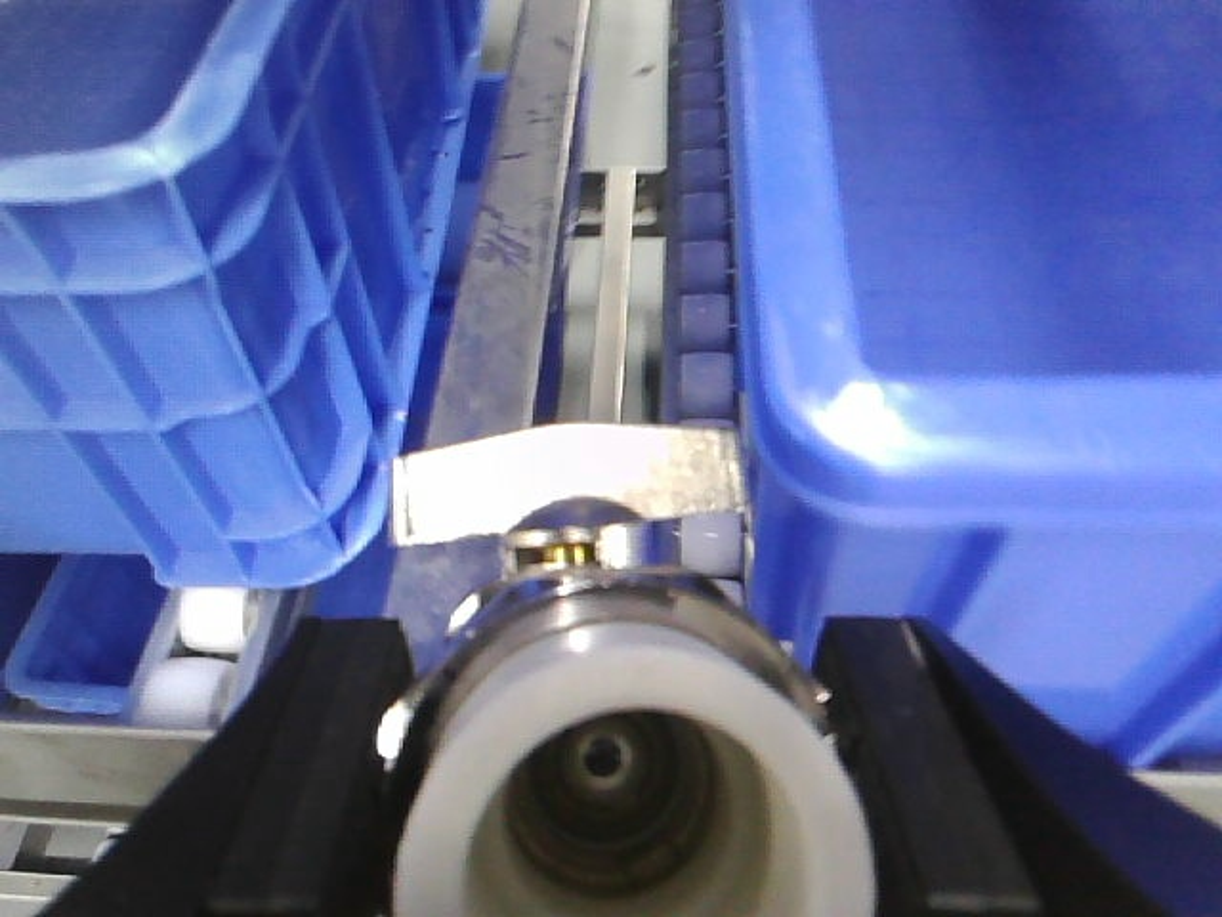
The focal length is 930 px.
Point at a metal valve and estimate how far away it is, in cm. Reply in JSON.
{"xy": [573, 543], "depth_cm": 12.4}
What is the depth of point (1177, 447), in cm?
15.7
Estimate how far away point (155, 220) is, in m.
0.214
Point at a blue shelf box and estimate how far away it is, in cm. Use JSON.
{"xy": [995, 287], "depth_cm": 39.0}
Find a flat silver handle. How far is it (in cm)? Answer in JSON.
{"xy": [564, 480], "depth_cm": 13.7}
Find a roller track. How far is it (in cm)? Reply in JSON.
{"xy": [697, 230], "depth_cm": 45.1}
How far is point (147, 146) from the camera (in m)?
0.202
